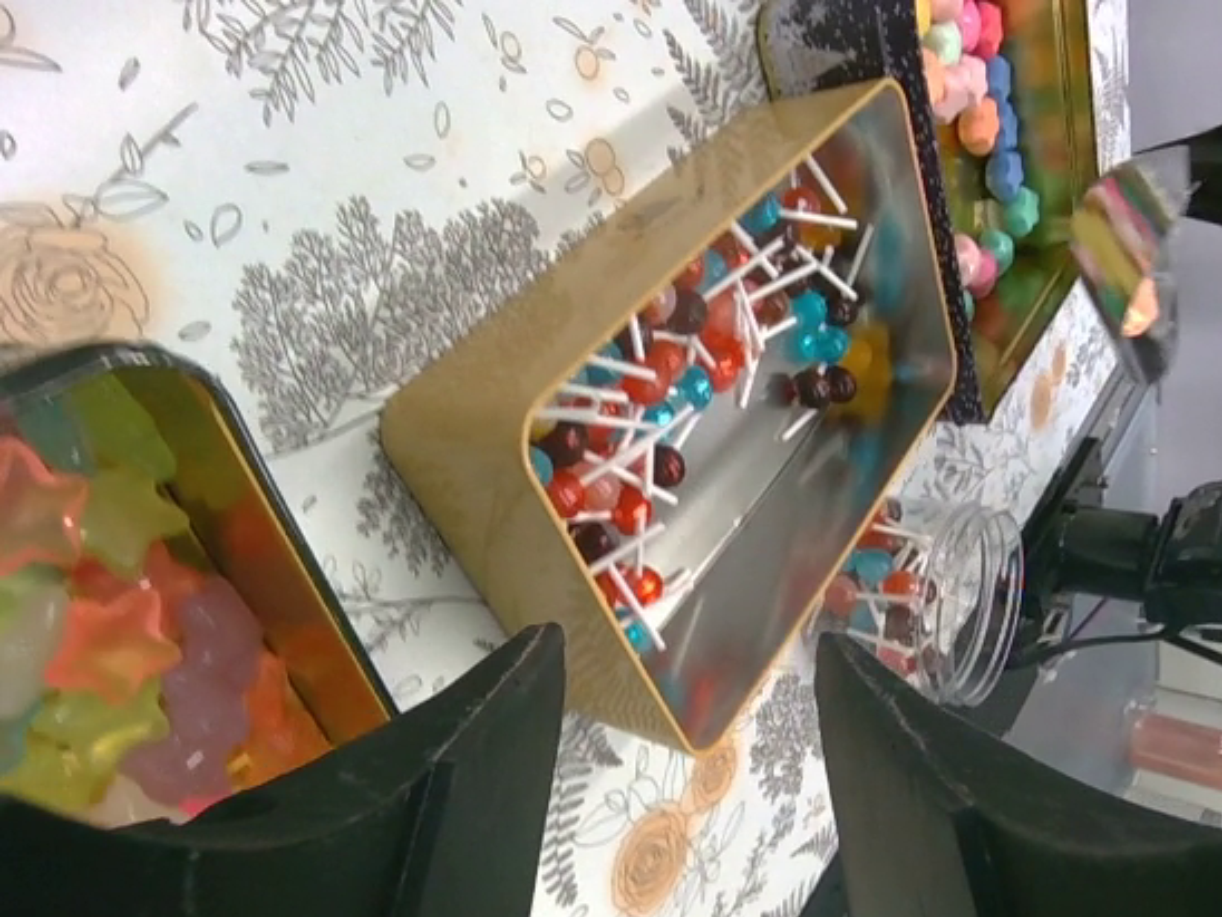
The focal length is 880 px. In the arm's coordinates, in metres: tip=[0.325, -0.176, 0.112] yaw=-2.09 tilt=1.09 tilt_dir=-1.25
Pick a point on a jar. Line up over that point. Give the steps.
Jar: pixel (924, 592)
Spot straight below the gripper: (375, 580)
Error right in the image ≈ 0.206 m
Error up in the image ≈ -0.031 m
Image right, in the arm's axes = (cos(yaw), sin(yaw)) = (cos(-2.09), sin(-2.09)) = (-0.496, -0.868)
Image up, in the arm's axes = (-sin(yaw), cos(yaw)) = (0.868, -0.496)
Move = error right × image right + error up × image up = 0.206 × (-0.496, -0.868) + (-0.031) × (0.868, -0.496) = (-0.129, -0.163) m
Target = tip + move = (0.325, -0.176) + (-0.129, -0.163) = (0.196, -0.339) m
Length of the move = √((-0.129)² + (-0.163)²) = 0.208 m
Already lined up (within 0.02 m)? 0.208 ≥ 0.02, so no
